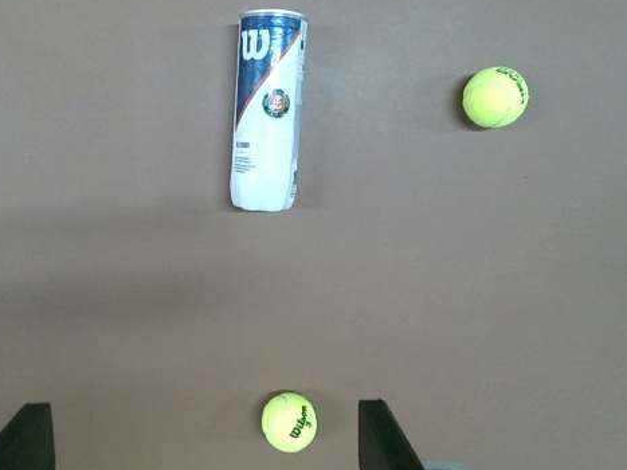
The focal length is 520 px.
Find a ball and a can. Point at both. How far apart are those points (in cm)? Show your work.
Ball: pixel (496, 100), depth ≈ 56.3 cm
Can: pixel (271, 35), depth ≈ 53.3 cm
Offset in the image plane ≈ 25.3 cm
Depth offset = 56.3 - 53.3 = 3.0 cm
Distance = √(offset in the image plane² + depth offset²) = √(25.3² + 3.0²) = 25.5 cm
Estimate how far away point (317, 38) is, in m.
0.60
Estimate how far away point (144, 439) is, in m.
0.69
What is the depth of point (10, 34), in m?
0.60
